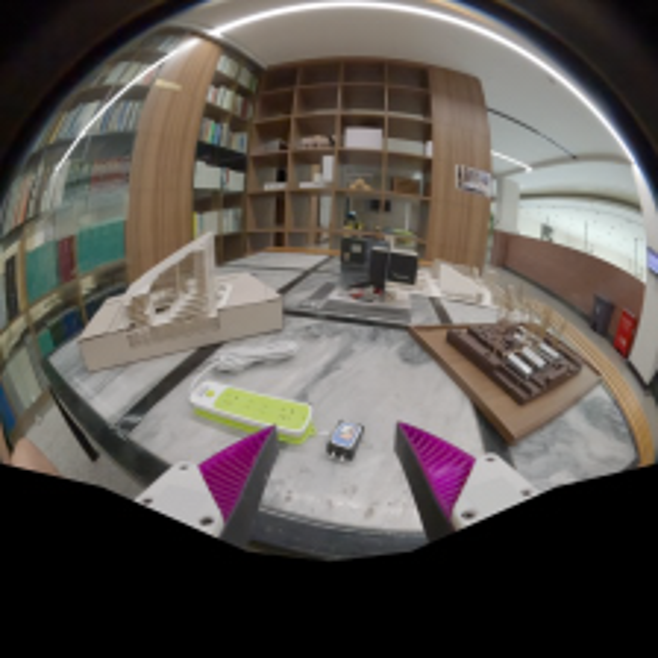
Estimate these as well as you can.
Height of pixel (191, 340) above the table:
2.2 centimetres
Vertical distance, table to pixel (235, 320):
5.1 centimetres
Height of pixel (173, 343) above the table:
2.6 centimetres
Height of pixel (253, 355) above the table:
2.2 centimetres
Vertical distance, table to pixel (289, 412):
2.8 centimetres
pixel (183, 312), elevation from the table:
9.3 centimetres
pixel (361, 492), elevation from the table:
0.0 centimetres
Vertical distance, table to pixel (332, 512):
0.0 centimetres
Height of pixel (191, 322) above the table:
6.6 centimetres
